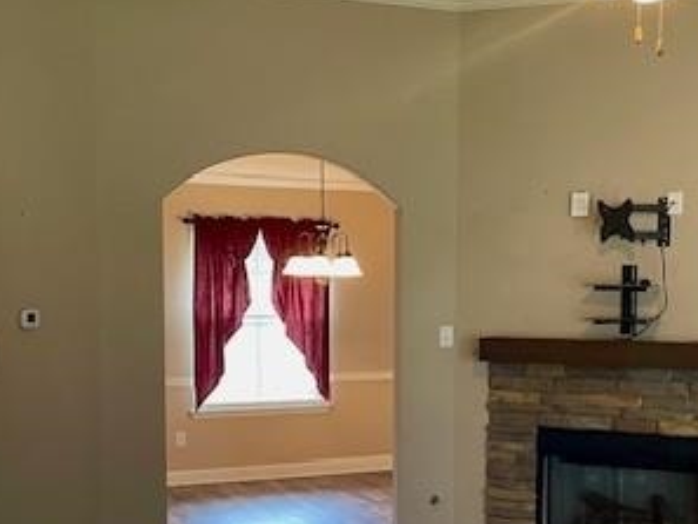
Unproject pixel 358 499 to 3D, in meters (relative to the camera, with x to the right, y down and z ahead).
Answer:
(0.07, 1.81, 7.66)

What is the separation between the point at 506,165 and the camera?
5.39 metres

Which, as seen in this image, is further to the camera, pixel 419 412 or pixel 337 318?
pixel 337 318

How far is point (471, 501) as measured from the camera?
546cm

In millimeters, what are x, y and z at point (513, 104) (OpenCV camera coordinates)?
(869, -822, 5383)

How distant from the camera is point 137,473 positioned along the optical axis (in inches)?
195

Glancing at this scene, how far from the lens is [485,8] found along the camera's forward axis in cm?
541

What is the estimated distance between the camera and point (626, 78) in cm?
514

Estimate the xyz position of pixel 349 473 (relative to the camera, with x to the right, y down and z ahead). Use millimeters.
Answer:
(1, 1832, 8751)

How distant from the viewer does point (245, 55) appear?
5.18 meters

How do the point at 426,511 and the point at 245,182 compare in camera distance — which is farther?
the point at 245,182

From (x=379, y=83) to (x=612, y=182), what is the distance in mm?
1303

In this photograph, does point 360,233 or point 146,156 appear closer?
point 146,156

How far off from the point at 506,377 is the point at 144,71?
7.69ft

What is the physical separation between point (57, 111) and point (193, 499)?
3934mm

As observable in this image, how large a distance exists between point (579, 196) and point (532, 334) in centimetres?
76

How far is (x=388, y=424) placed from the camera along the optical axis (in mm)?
8993

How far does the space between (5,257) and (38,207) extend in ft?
0.91

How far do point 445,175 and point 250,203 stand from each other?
349 centimetres

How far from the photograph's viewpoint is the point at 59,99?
476cm

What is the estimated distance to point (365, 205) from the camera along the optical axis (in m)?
9.04
